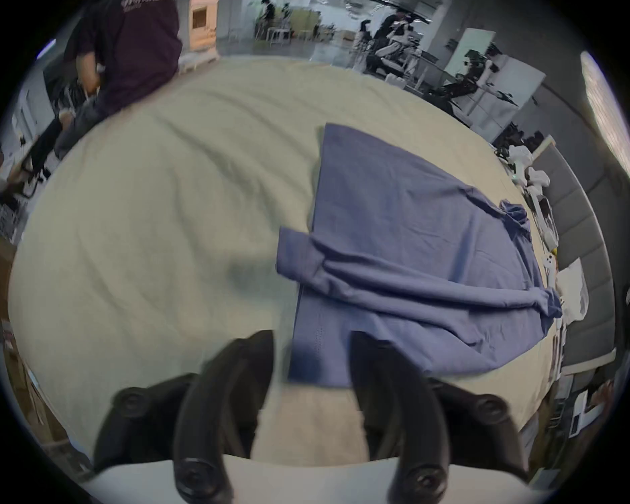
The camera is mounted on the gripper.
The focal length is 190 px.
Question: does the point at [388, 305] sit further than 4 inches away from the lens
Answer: Yes

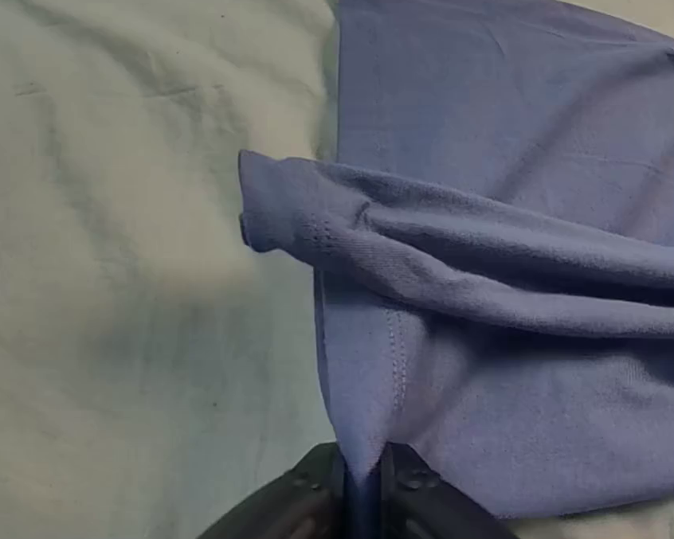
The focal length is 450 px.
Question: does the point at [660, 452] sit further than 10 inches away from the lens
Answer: No

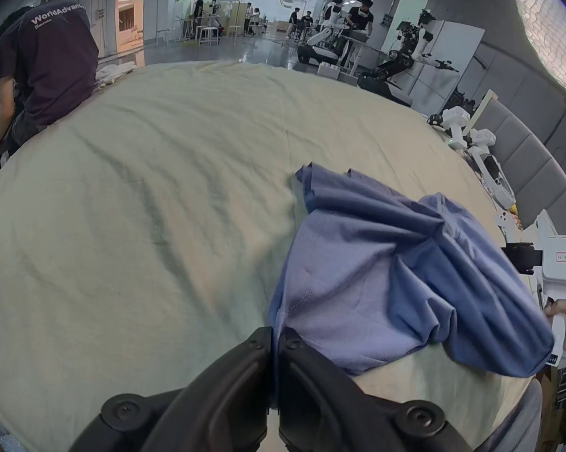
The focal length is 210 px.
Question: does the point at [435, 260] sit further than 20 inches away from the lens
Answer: No

